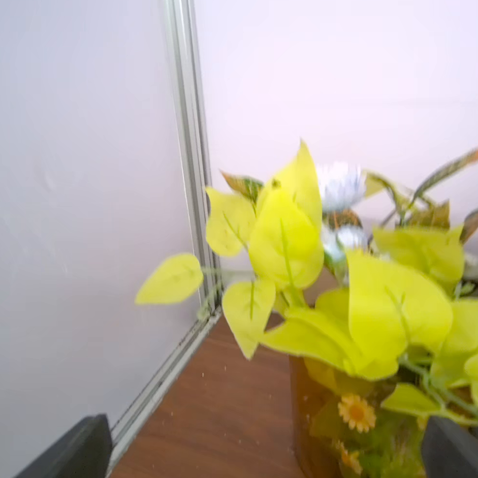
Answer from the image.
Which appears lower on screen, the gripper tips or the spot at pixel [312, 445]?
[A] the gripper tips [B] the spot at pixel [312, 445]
[B]
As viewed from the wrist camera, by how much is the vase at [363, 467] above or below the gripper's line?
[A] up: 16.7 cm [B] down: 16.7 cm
[B]
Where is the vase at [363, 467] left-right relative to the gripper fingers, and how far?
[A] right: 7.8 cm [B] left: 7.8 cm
[A]
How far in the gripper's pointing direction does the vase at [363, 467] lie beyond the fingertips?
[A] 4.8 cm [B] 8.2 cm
[B]
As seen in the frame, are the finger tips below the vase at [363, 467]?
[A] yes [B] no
[B]
